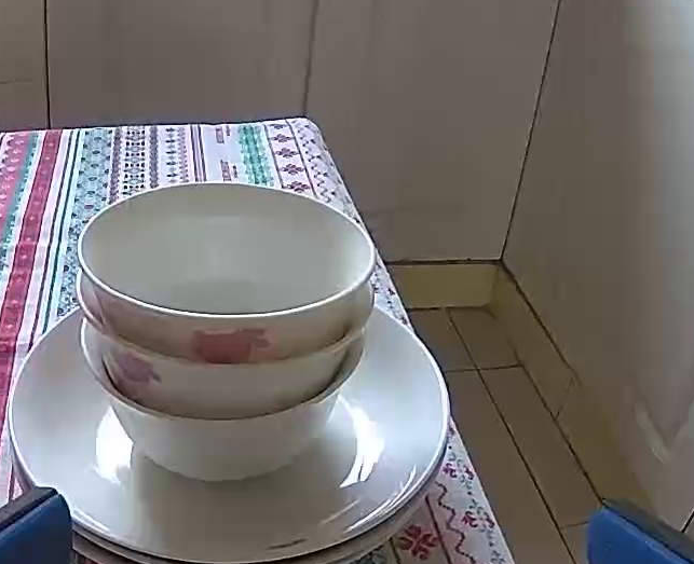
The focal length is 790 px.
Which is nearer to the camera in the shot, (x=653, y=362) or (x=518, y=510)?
(x=653, y=362)

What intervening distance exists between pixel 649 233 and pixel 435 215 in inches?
17.32

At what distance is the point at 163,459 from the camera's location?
293 millimetres

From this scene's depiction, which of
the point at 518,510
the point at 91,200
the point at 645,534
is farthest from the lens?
the point at 518,510

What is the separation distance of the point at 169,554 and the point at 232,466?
0.155ft

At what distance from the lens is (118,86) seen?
1102mm

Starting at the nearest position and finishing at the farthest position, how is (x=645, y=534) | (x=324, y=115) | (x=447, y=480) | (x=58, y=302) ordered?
(x=645, y=534) < (x=447, y=480) < (x=58, y=302) < (x=324, y=115)

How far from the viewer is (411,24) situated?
114.0 centimetres

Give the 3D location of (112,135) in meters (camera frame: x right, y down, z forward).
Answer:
(-0.190, -0.121, 0.631)

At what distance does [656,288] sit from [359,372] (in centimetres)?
70.6

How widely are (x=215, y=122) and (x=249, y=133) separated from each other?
53.7 centimetres

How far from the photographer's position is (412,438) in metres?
0.32

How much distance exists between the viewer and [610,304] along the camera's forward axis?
1.07 meters

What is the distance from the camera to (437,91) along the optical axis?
120.9 cm

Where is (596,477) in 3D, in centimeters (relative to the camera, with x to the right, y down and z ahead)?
(36.2, 28.0, 110.5)

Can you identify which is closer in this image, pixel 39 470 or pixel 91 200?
pixel 39 470

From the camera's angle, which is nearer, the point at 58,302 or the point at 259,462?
the point at 259,462

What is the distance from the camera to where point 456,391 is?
1269 mm

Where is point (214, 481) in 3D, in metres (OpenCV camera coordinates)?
(-0.053, 0.079, 0.311)

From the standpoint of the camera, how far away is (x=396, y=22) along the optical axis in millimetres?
1133

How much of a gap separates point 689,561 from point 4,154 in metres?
0.60

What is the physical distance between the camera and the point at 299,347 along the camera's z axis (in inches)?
10.41

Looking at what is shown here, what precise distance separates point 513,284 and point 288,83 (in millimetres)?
519
